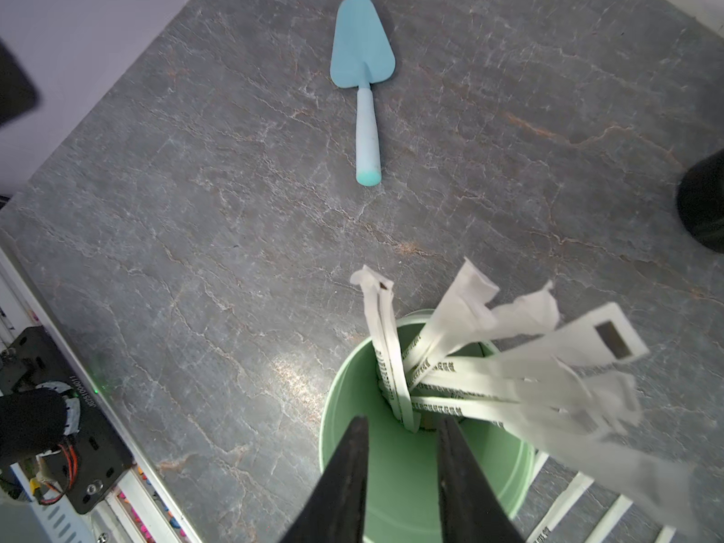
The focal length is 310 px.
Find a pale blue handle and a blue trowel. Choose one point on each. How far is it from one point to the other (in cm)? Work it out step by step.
Pale blue handle: at (368, 161), depth ≈ 30.1 cm
Blue trowel: at (362, 59), depth ≈ 33.6 cm
Difference across the image ≈ 11.6 cm
Depth difference = 33.6 - 30.1 = 3.5 cm
Straight-line distance = √(difference across the image² + depth difference²) = √(11.6² + 3.5²) = 12.1 cm
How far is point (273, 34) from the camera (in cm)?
36.7
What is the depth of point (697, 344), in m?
0.274
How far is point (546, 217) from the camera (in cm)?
30.3
